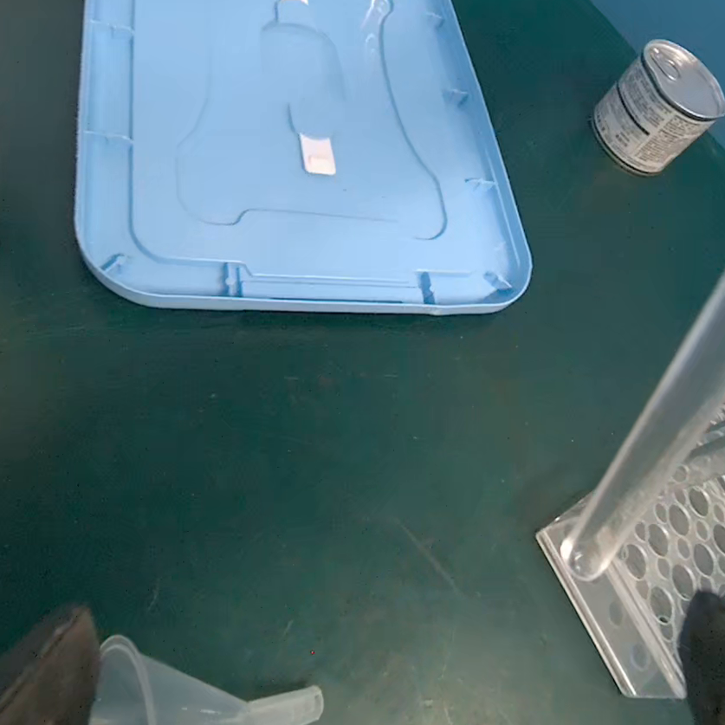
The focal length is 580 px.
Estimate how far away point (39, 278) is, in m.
0.251
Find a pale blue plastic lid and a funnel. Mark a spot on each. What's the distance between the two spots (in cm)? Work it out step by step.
Pale blue plastic lid: pixel (274, 32), depth: about 37.0 cm
Funnel: pixel (158, 711), depth: about 20.1 cm
Difference across the image: about 28.8 cm
Depth difference = 37.0 - 20.1 = 16.9 cm
Straight-line distance = sqrt(difference across the image^2 + depth difference^2) = sqrt(28.8^2 + 16.9^2) = 33.4 cm
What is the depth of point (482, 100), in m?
0.402
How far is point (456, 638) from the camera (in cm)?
24.9
